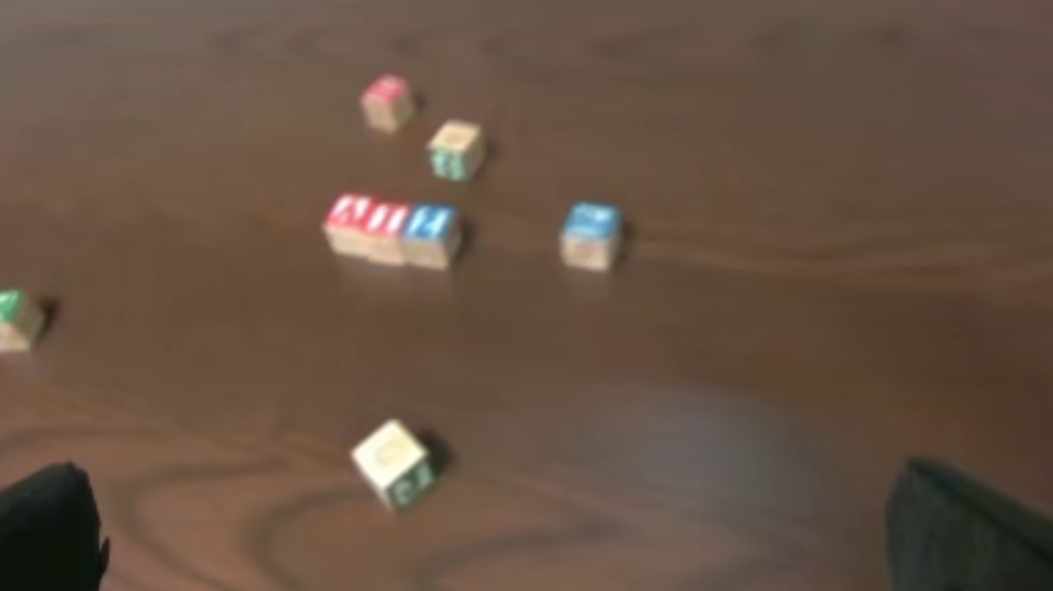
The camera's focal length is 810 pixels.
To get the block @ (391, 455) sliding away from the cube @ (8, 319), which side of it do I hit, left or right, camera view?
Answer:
left
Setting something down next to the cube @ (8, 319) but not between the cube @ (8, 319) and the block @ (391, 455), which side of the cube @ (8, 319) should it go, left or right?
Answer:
left
